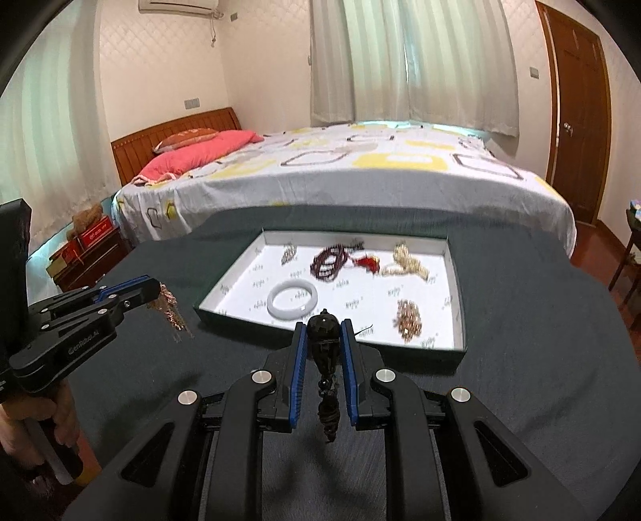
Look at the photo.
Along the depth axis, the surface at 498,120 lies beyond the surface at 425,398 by 114.9 cm.
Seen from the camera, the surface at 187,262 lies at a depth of 45.3 cm.
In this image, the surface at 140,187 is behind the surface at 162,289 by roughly 82.6 cm.
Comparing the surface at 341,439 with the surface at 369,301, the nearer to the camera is the surface at 341,439.
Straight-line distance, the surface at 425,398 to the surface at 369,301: 24.6 cm.
